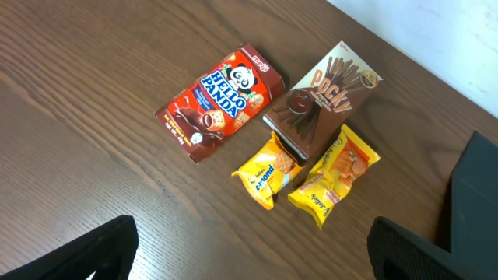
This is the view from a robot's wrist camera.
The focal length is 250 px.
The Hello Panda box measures 2.9 inches across.
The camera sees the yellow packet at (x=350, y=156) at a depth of 12.0 inches.
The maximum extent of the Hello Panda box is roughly 5.4 inches.
